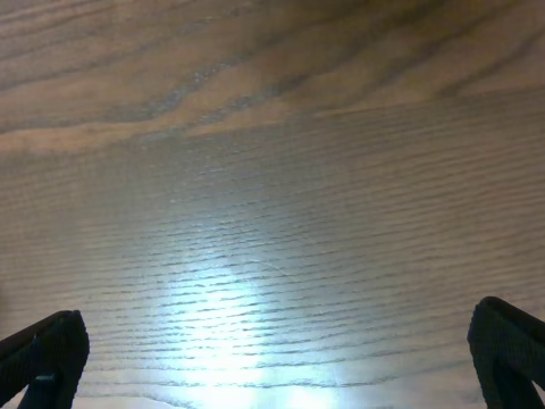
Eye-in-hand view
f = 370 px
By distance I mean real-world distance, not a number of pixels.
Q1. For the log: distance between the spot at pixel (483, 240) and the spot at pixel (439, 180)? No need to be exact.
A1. Roughly 42 mm.

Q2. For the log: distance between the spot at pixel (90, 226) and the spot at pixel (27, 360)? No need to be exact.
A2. Roughly 175 mm.

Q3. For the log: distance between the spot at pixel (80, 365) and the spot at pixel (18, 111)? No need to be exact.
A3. Roughly 198 mm.

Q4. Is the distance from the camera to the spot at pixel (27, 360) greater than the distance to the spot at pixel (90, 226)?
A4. no

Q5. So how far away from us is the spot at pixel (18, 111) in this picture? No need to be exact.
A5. Around 224 mm.

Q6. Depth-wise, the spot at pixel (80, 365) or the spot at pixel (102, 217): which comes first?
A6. The spot at pixel (80, 365) is the nearer one.

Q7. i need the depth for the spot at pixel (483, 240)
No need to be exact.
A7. I'd estimate 206 mm.

